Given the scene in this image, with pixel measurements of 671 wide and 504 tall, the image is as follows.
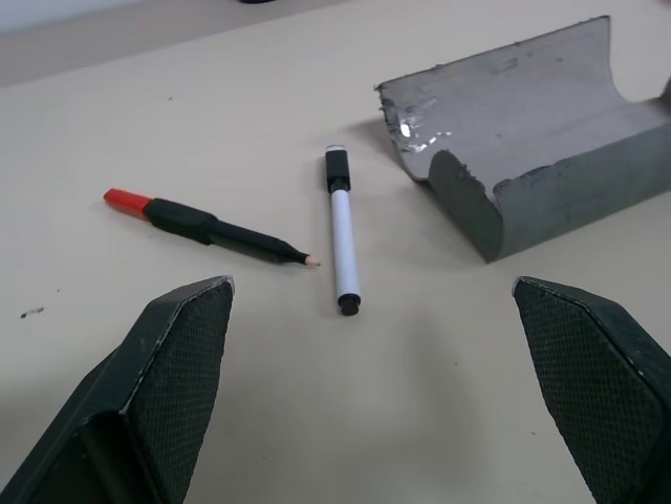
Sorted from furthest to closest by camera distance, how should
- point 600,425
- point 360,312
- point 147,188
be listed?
point 147,188 → point 360,312 → point 600,425

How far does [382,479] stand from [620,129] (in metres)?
0.217

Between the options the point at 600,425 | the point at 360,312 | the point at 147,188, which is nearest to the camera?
the point at 600,425

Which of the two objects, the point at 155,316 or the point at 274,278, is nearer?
the point at 155,316

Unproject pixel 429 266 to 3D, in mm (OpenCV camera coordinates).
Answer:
(38, 5, 170)

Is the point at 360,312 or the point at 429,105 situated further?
the point at 429,105

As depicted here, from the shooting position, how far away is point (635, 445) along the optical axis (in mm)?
61

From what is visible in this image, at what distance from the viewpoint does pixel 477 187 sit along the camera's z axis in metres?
0.164

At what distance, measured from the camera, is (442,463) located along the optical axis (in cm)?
11.5

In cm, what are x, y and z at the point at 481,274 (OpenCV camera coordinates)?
(5.8, 0.8, 16.5)

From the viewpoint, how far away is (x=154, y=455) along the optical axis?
0.061 metres

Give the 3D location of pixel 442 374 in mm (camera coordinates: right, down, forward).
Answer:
(35, 40, 135)

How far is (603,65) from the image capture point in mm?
244

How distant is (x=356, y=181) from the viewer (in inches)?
8.30

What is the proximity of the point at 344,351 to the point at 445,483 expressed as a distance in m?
0.052

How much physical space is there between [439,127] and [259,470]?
0.193 meters

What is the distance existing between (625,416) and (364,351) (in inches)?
3.51

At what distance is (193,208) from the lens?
0.197 metres

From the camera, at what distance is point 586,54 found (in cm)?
23.8

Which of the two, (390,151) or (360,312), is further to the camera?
(390,151)

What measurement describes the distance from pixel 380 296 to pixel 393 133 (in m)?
0.105

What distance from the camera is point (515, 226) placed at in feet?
0.521
